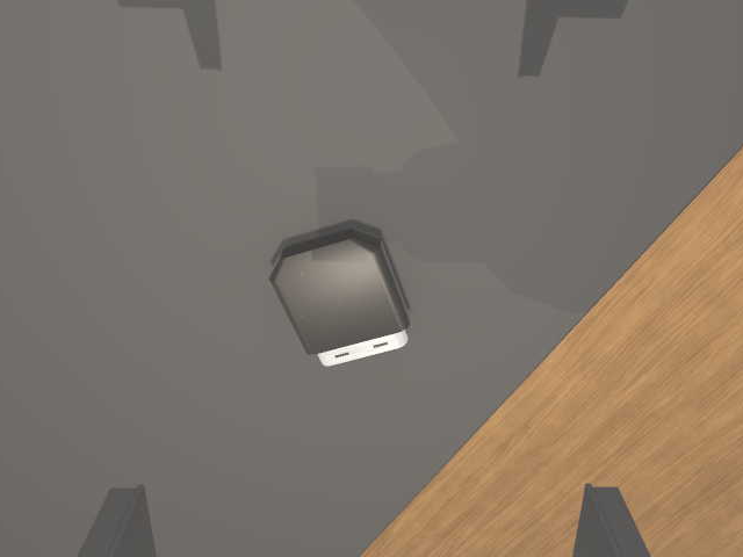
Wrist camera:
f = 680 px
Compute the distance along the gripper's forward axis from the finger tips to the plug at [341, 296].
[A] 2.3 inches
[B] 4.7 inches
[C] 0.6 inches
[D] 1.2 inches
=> B
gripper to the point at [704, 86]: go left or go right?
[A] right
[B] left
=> A
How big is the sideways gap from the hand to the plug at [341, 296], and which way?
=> 0.3 inches to the left
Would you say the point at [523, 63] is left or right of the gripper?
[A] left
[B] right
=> B
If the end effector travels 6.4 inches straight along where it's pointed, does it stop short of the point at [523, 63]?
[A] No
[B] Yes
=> A
